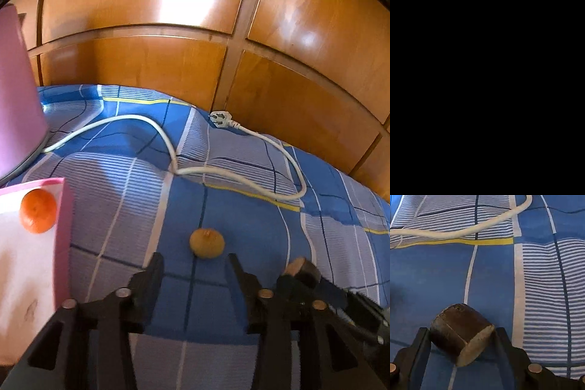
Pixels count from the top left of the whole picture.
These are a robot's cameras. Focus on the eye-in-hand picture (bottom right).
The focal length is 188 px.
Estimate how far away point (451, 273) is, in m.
0.162
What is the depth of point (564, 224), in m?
0.158
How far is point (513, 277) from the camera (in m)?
0.145
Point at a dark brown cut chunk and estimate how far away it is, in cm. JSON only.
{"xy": [461, 333], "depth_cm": 10.2}
